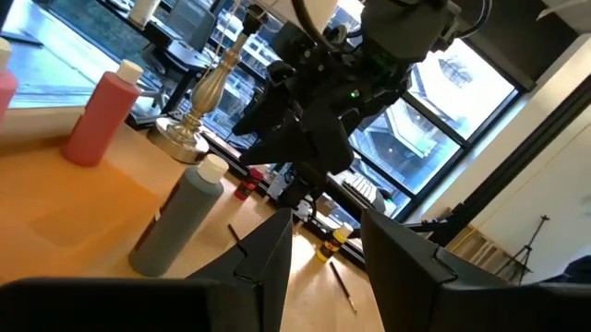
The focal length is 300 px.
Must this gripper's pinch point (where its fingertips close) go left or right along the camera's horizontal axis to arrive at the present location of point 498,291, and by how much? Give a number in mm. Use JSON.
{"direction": "right", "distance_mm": 19}

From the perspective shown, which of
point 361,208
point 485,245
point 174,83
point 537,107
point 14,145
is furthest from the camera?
point 485,245

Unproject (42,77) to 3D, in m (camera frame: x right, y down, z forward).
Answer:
(-1.858, -0.672, 2.153)

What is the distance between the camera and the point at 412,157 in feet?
11.889

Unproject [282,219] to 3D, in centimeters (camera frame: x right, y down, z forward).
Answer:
(-0.5, 1.6, 9.3)

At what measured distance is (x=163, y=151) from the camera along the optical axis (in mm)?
618

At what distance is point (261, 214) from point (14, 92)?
0.486 metres

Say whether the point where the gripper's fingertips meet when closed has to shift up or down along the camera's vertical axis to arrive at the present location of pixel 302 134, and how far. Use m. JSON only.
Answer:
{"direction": "up", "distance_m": 0.052}

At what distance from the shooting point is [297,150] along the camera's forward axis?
0.982ft

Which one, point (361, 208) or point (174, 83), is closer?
point (361, 208)

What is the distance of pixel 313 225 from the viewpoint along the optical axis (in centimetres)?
77.7

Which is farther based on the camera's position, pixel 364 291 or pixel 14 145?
pixel 364 291

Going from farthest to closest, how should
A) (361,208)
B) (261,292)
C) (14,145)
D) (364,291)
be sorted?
(361,208) > (364,291) > (14,145) > (261,292)

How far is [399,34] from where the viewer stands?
23.7 centimetres

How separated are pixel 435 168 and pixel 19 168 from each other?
150.96 inches

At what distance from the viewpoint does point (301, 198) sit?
77.1cm

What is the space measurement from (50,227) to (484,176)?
3.756 metres

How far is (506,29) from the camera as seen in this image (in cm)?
311.5

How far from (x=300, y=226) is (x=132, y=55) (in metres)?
3.498

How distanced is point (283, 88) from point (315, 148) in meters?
0.102

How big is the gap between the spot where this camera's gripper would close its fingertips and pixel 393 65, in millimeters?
197

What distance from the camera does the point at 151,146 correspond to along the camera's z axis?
0.610 metres

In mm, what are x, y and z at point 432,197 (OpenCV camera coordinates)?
(1579, 337, 3500)

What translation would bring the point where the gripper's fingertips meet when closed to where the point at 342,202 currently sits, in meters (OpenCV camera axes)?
(0.154, 0.106, 1.012)

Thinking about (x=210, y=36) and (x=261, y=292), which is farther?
(x=210, y=36)

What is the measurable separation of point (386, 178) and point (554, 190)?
1750mm

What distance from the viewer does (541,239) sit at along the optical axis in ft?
10.826
